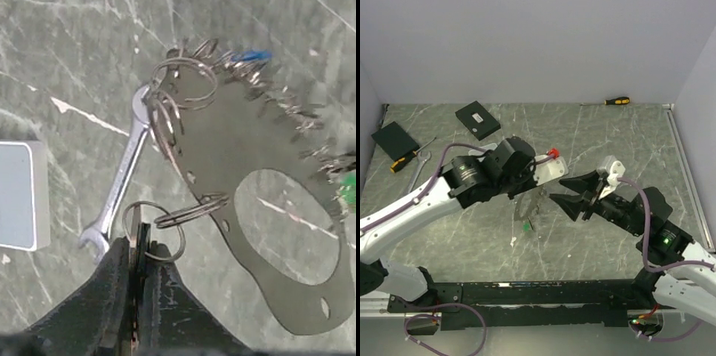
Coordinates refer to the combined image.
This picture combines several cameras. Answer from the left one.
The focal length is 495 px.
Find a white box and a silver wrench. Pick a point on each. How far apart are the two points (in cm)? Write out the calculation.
White box: at (12, 193), depth ≈ 47.2 cm
Silver wrench: at (122, 185), depth ≈ 44.0 cm
Offset across the image ≈ 10.9 cm
Depth offset = 47.2 − 44.0 = 3.2 cm
Total distance = √(offset across the image² + depth offset²) = √(10.9² + 3.2²) = 11.4 cm
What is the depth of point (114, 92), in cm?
42.9
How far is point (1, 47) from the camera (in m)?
0.476
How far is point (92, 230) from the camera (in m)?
0.460
